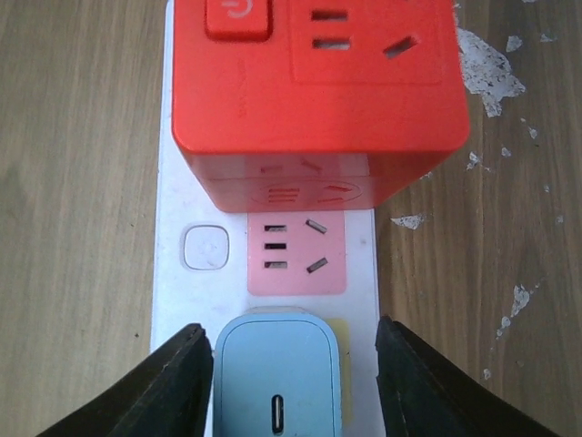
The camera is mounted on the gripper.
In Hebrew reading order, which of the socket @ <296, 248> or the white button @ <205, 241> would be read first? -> The socket
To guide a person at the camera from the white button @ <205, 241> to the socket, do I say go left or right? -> Right
